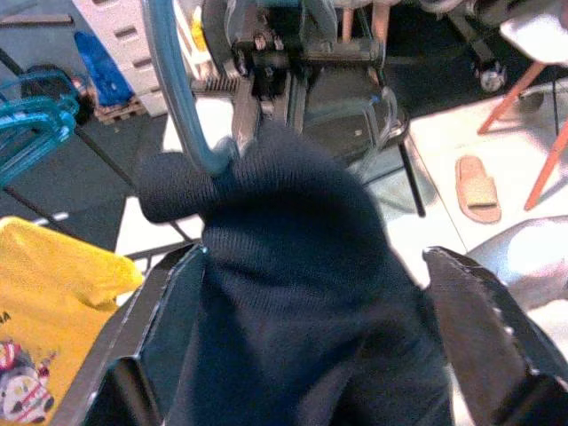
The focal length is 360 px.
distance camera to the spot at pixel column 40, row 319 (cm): 50.9
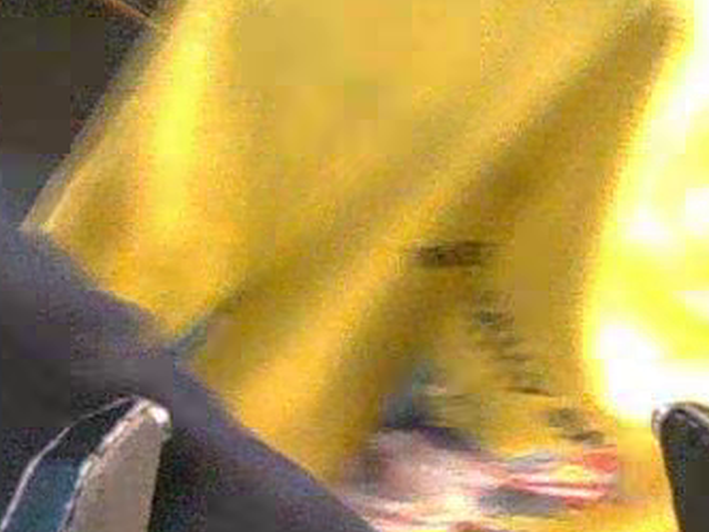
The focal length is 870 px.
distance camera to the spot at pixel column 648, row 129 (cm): 21.5
